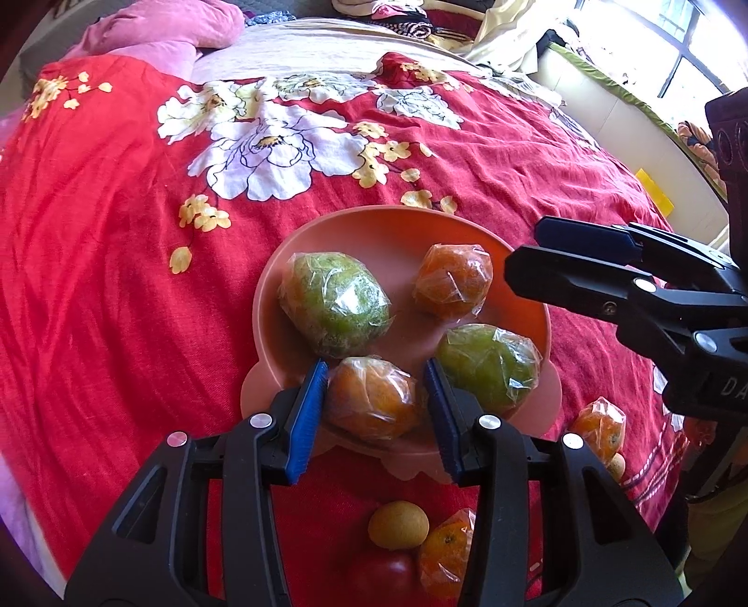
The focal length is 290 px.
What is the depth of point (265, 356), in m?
0.12
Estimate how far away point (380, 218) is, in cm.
16.3
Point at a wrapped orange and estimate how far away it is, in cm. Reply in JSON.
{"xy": [372, 397], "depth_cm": 9.6}
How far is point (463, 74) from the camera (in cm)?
41.8
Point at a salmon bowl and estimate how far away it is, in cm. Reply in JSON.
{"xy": [374, 234], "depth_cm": 16.3}
